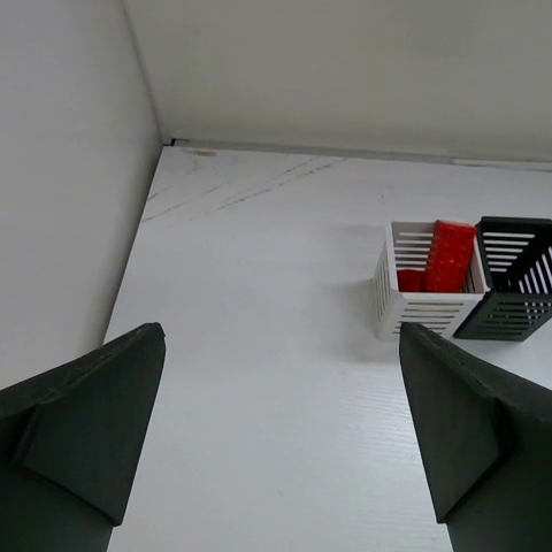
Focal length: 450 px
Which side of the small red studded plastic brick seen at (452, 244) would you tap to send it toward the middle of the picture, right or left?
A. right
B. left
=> A.
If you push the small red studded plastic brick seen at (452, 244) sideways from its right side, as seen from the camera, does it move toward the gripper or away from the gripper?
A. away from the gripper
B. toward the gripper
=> B.
